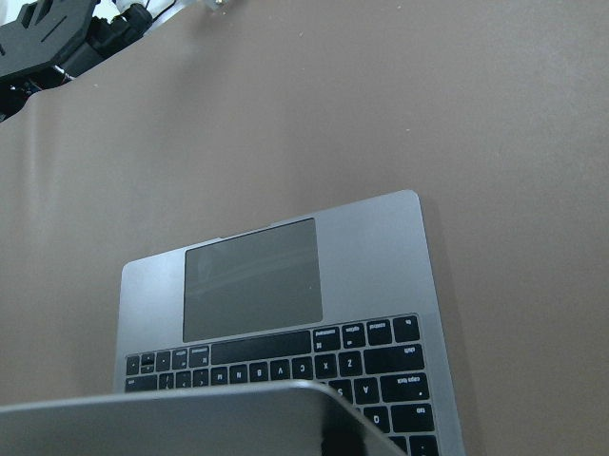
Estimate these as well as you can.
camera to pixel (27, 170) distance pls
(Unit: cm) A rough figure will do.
Looking through the camera, pixel (27, 170) is about 61 cm away.
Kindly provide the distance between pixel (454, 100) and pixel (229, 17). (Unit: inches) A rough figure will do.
In the real scene, pixel (454, 100) and pixel (229, 17) are separated by 11 in, point to point.
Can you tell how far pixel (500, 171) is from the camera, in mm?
From the lens, pixel (500, 171) is about 311 mm away.
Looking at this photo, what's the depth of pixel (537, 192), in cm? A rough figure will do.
Pixel (537, 192) appears at a camera distance of 30 cm.
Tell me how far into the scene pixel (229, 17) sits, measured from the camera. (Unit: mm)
From the lens, pixel (229, 17) is about 497 mm away.
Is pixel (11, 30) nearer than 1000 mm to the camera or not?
yes
